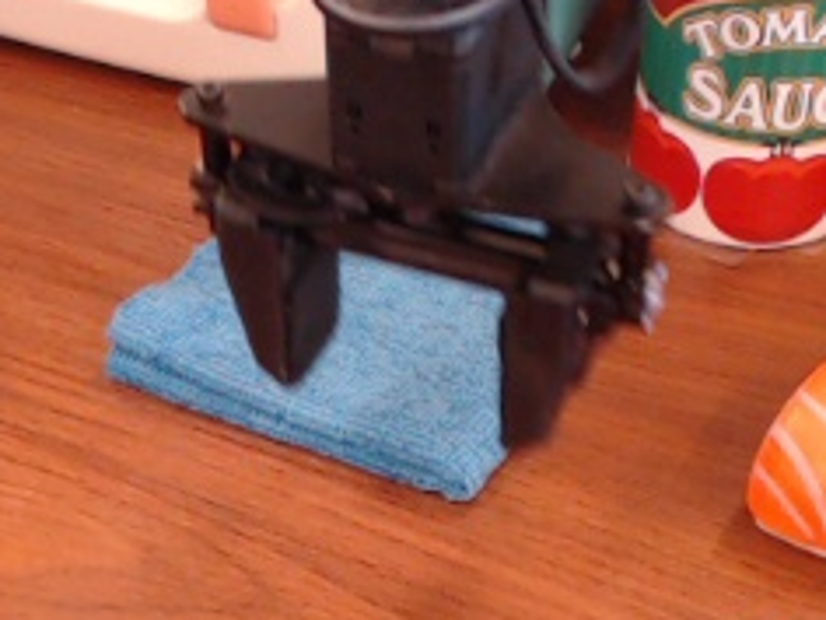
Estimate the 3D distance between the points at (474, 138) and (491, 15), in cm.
3.0
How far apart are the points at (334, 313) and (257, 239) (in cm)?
4.8
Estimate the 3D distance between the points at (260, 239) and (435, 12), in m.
0.078
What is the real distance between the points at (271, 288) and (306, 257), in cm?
1.7
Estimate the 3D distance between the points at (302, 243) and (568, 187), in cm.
6.6
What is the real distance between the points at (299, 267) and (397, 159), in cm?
5.4
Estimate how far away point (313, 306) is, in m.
0.466
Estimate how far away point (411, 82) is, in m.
0.391
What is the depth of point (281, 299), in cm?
44.7
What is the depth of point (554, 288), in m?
0.412
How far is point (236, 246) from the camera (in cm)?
44.0
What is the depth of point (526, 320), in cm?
41.9
